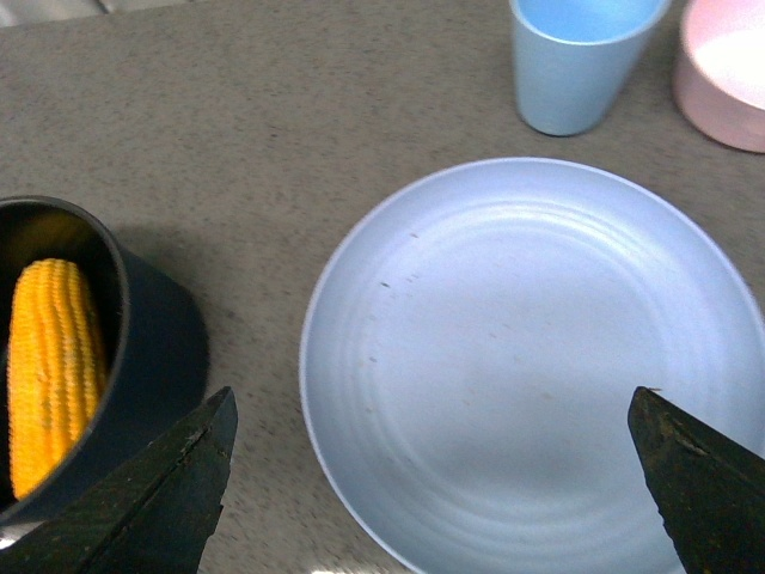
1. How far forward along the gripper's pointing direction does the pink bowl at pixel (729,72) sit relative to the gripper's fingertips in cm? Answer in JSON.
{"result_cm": 25.4}
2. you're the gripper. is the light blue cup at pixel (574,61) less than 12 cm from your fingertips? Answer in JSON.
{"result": false}
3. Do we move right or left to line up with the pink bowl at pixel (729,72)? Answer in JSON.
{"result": "right"}
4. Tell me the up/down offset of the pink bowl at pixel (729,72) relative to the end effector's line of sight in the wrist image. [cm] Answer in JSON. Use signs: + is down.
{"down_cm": -4.1}
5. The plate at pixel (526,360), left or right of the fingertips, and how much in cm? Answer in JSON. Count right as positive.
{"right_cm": 6.8}
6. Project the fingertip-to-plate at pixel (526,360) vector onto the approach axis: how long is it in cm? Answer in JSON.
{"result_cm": 12.6}
